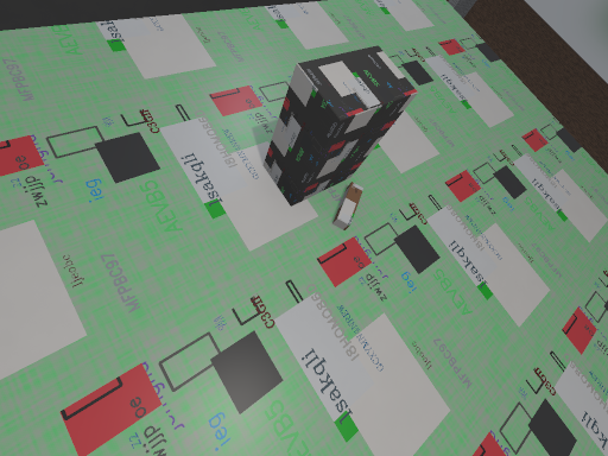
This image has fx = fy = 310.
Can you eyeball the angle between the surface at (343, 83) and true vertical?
Around 90 degrees.

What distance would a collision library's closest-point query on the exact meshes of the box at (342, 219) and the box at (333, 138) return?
Around 1.1 cm.

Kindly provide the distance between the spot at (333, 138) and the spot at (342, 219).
Around 13.4 cm.

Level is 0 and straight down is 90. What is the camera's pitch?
Around 60 degrees.

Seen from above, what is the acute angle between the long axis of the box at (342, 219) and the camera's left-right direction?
Around 68 degrees.

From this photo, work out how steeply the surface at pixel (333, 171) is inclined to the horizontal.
Around 90 degrees.

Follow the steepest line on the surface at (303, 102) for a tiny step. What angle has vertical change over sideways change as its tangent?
Around 90 degrees.

